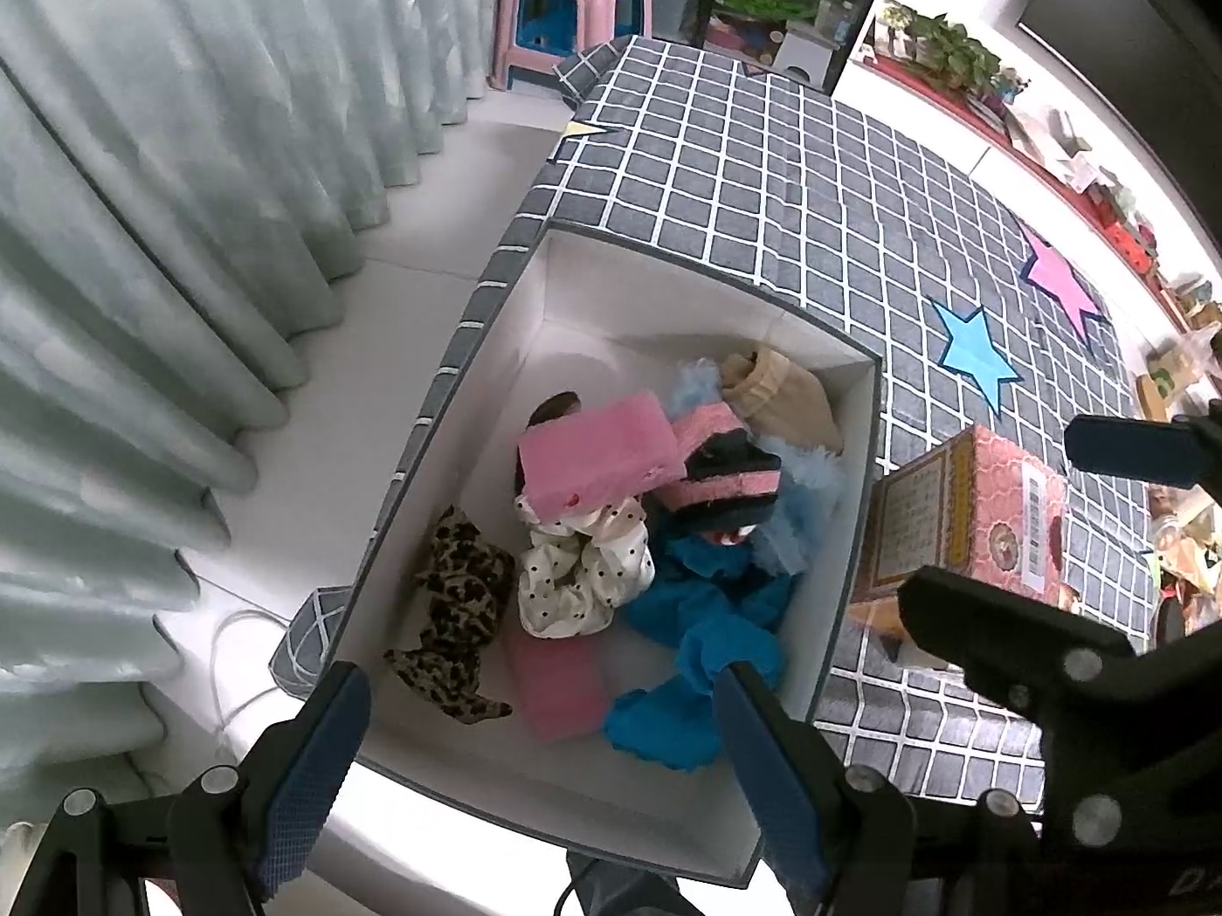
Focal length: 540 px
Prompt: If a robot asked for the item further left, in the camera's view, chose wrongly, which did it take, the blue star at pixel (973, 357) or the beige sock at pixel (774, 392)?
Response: the blue star

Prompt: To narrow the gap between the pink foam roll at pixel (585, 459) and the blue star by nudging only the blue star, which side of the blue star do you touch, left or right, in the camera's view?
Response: right

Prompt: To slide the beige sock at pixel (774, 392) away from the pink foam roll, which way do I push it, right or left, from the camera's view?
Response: right

